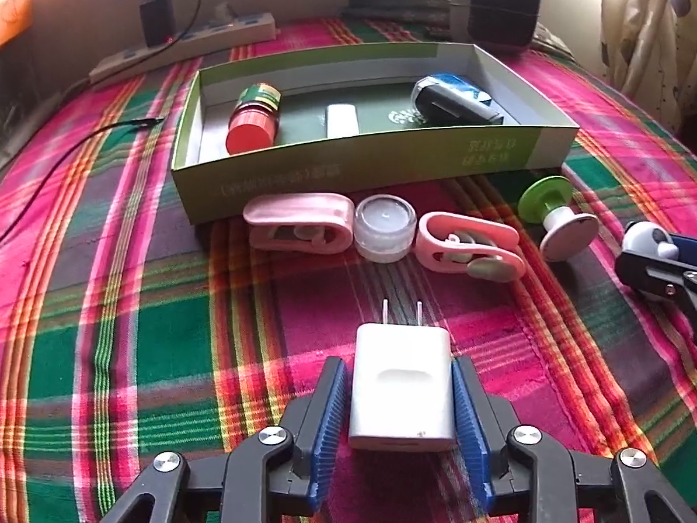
Give me the width of the white USB wall charger, please. Measure in cm.
Around 3.1 cm.
What's the range from the camera to the white USB wall charger in cm?
Around 10.7 cm.
